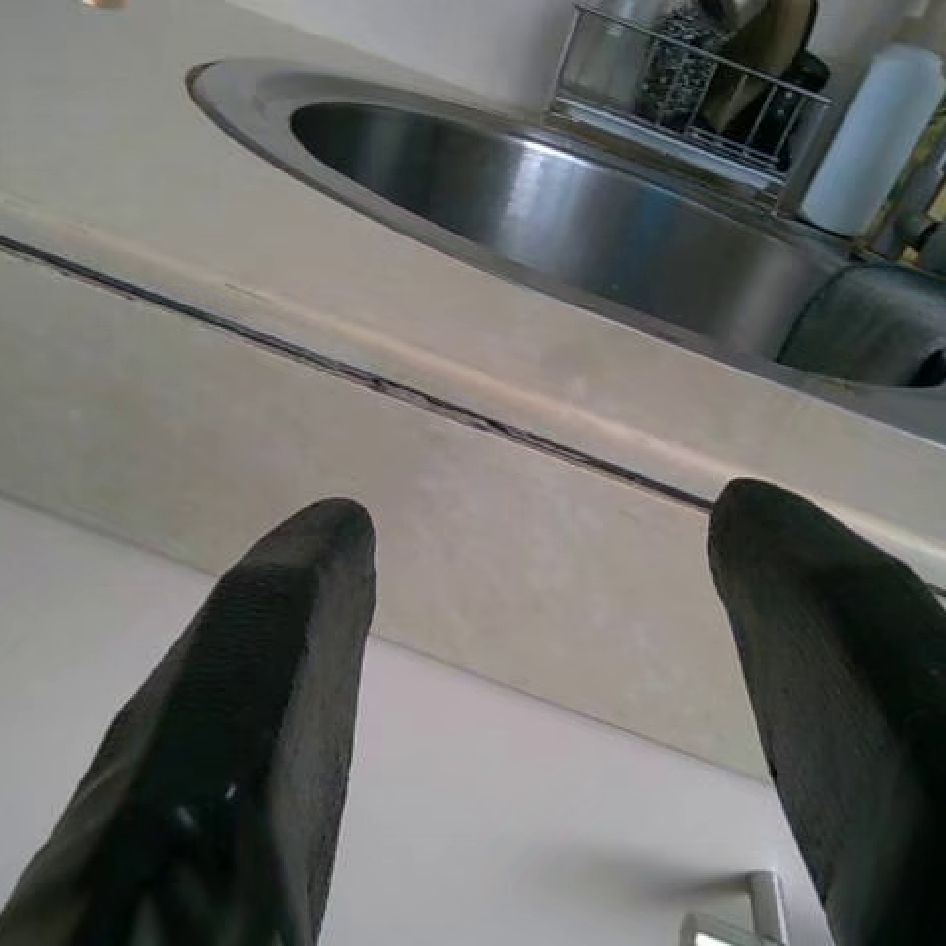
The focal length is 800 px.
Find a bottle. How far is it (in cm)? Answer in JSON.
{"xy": [903, 87], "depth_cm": 58.6}
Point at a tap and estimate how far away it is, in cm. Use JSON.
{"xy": [907, 227], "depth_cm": 57.0}
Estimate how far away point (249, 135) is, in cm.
30.7
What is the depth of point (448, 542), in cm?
19.9
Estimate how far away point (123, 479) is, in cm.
20.8
